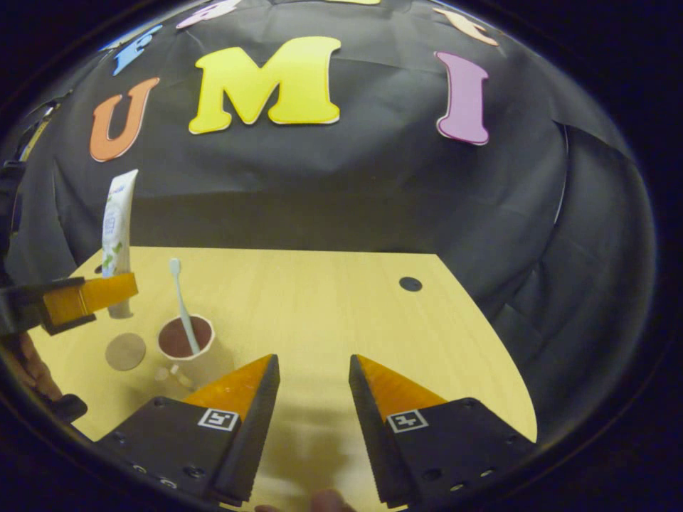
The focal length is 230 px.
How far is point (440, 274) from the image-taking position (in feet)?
1.862

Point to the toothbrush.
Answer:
(188, 331)

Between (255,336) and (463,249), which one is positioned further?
(463,249)

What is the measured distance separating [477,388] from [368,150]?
55.8cm

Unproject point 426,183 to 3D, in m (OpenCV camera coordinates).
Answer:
(0.206, -0.196, 0.496)

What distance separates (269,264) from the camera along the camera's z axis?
1.769 ft

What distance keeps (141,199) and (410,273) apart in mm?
780

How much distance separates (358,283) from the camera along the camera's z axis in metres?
0.506

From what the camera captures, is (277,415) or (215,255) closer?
(277,415)

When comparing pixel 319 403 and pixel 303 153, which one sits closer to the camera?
pixel 319 403

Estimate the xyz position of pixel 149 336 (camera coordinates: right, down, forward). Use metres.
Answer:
(-0.340, 0.166, 0.278)

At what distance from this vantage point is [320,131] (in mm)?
425

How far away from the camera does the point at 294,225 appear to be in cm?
55.4

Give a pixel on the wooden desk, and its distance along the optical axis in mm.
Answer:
(321, 312), 415 mm

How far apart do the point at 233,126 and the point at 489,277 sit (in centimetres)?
89.1

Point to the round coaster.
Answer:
[126, 351]

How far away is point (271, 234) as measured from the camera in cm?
56.4

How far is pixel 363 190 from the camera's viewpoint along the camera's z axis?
0.507 meters

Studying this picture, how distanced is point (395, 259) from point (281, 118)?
1.613 ft

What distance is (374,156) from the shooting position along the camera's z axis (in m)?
0.457
